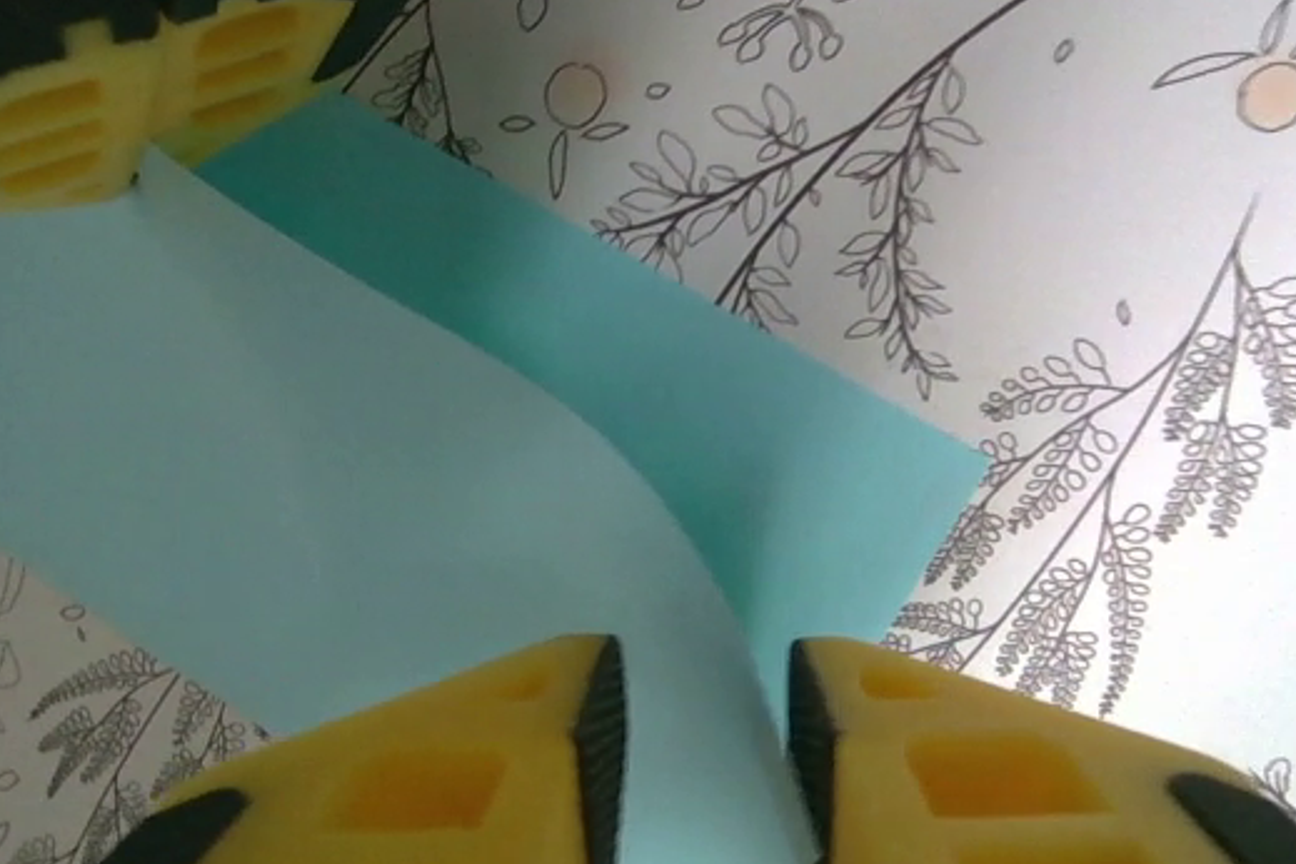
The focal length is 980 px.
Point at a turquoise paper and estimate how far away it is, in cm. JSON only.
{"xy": [815, 495], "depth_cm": 13.2}
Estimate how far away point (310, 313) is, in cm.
14.0
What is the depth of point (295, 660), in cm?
14.9
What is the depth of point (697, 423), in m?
0.135
